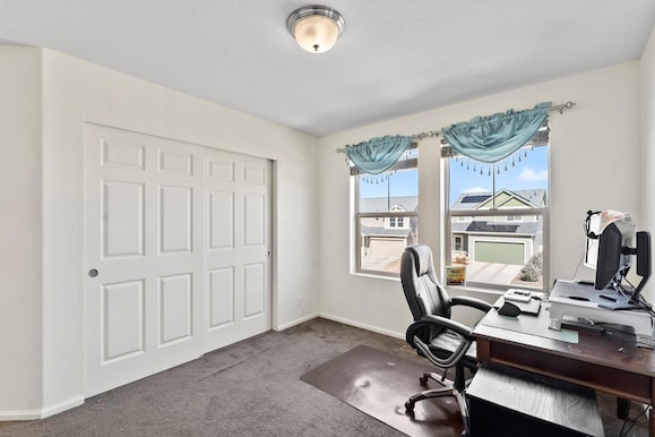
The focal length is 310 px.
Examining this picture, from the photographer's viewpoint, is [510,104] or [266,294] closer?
[510,104]

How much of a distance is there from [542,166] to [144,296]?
3448 mm

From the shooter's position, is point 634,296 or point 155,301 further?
point 155,301

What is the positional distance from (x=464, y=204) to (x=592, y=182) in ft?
3.08

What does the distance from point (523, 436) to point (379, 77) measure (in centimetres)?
232

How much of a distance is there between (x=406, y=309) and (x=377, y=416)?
142 cm

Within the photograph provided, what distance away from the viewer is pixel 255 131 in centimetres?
328

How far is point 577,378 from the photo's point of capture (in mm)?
1266

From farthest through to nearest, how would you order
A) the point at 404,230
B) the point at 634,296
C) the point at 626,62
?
1. the point at 404,230
2. the point at 626,62
3. the point at 634,296

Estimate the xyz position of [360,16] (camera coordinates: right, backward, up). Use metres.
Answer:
(0.18, -1.67, 1.09)

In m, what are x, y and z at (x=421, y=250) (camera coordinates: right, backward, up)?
(0.67, -2.21, -0.23)

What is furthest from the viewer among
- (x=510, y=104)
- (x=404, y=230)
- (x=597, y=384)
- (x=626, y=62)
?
(x=404, y=230)

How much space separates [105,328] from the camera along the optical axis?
2285 mm

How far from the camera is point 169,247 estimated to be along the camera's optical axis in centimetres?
264

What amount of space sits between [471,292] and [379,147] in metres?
1.72

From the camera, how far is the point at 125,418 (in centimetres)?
195

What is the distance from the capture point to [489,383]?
1406 mm

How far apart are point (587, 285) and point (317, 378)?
198cm

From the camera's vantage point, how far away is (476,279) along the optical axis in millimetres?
2903

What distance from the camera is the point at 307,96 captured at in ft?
9.05

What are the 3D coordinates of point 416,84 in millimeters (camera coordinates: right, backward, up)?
(726, -2516, 1088)

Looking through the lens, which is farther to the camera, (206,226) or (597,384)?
(206,226)

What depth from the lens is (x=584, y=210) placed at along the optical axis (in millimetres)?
2357
